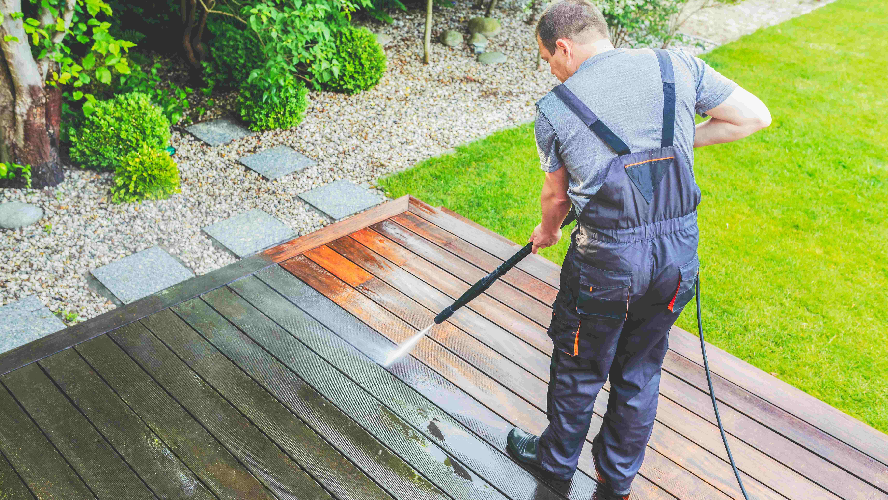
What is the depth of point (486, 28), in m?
6.531
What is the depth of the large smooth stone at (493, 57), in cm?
604.7
